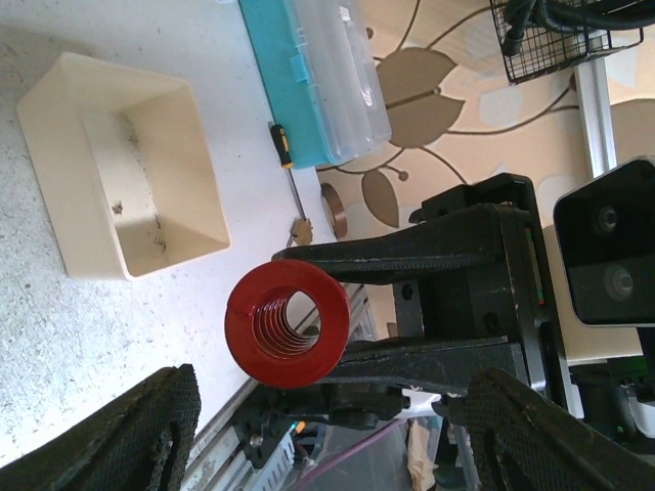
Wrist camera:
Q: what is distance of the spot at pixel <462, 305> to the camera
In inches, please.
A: Somewhere near 6.1 in.
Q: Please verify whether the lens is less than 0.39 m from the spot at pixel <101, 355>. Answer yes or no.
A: yes
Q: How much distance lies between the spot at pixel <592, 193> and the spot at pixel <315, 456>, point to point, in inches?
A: About 19.9 in.
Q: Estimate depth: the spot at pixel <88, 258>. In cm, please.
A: Its depth is about 26.6 cm.
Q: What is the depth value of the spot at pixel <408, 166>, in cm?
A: It's about 66.5 cm away.
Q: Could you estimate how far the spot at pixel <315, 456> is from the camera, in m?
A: Roughly 0.520 m from the viewpoint.
